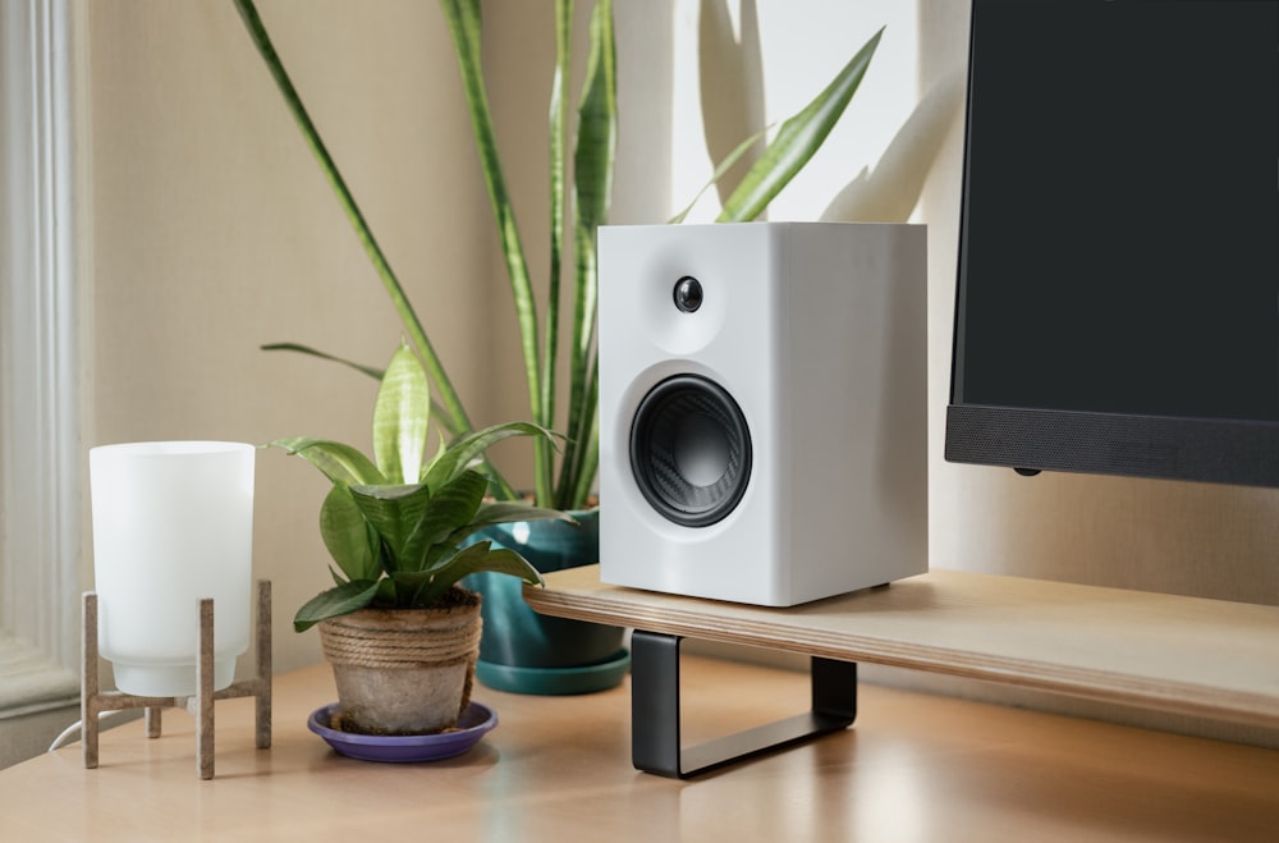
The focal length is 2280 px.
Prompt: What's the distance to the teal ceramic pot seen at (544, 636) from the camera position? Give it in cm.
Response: roughly 167.9 centimeters

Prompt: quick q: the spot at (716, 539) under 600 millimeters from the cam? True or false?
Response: false

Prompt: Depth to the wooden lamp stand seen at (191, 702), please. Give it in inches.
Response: roughly 58.0 inches

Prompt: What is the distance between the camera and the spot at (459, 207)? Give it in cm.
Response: roughly 193.2 centimeters

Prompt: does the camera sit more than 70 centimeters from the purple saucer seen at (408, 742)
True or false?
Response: true

